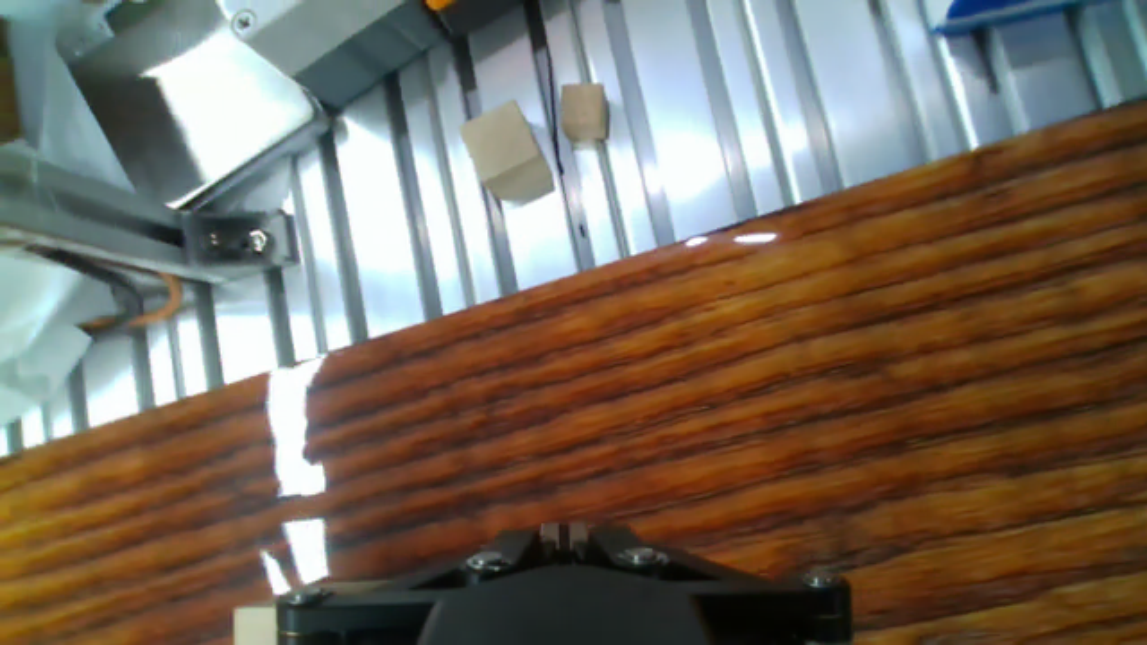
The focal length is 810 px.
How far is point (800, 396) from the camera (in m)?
0.366
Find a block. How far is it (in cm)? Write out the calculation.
Location: (515, 176)
Edge pixels: (486, 113), (527, 200)
Span in the image = √((527 - 486)² + (200 - 113)²) = 96 px
Actual span ≈ 4.6 cm
Distance from the camera = focal length × actual span / span in the image = 810 × 4.6 / 96 = 38.8 cm
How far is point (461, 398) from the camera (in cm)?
39.3
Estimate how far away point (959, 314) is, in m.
0.358
